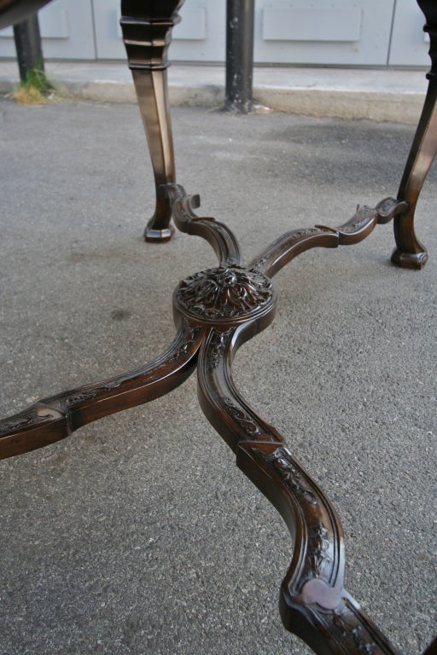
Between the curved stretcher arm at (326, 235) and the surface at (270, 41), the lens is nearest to the curved stretcher arm at (326, 235).
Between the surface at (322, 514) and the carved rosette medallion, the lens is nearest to the surface at (322, 514).
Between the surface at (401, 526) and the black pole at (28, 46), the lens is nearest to the surface at (401, 526).
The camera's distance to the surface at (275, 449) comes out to 4 feet.
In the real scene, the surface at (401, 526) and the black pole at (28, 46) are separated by 10 feet, point to point.
